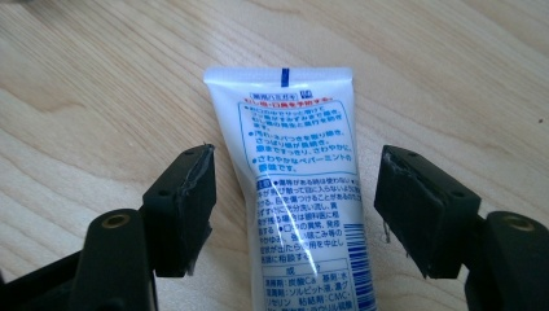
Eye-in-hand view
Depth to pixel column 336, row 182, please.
91 millimeters.
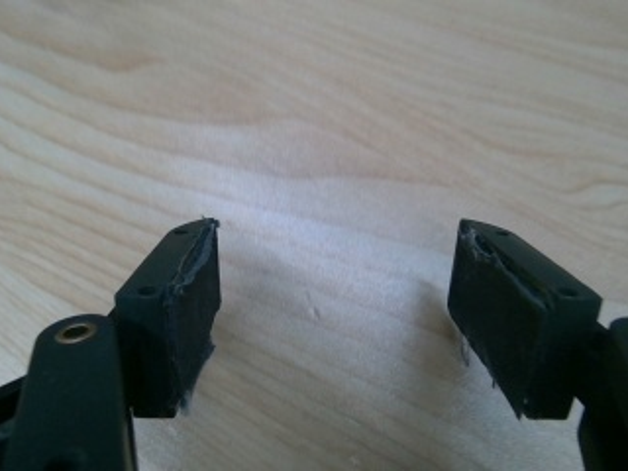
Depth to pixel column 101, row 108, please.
142 millimeters.
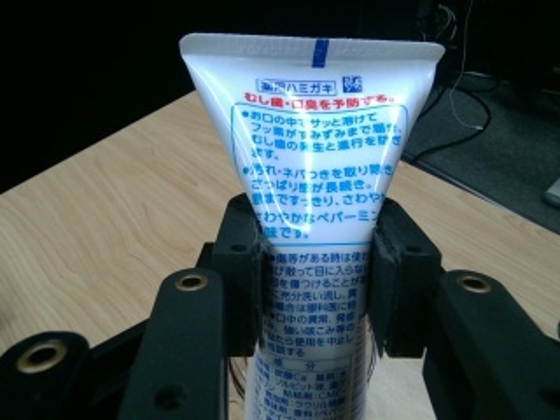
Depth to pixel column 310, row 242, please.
87 millimeters.
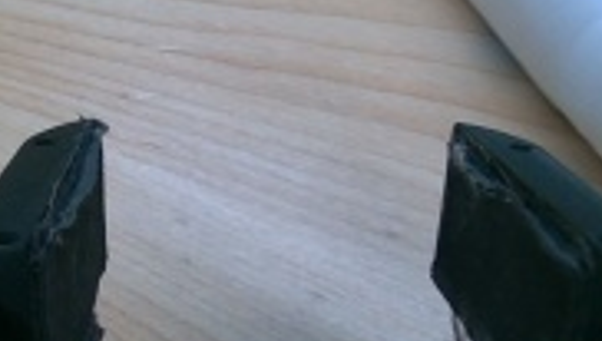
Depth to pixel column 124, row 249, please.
143 millimeters.
